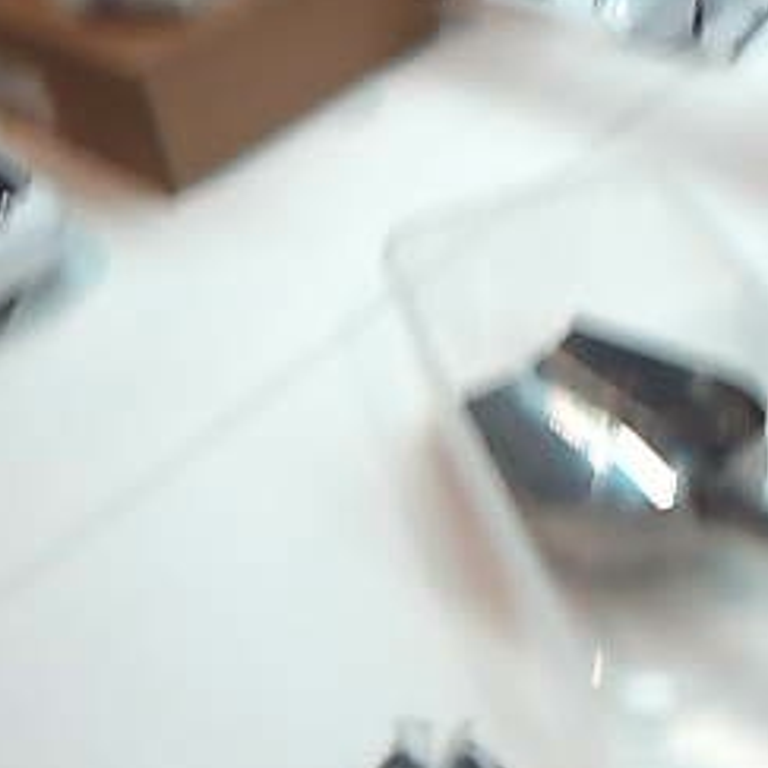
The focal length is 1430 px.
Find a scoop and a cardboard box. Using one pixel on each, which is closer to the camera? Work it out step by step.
Scoop: at (627, 447), depth ≈ 59.3 cm
Cardboard box: at (156, 93), depth ≈ 80.1 cm
Comparison: 59.3 < 80.1
Answer: scoop
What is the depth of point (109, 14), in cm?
83.8
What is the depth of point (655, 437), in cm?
59.5
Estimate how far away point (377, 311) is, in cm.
75.0
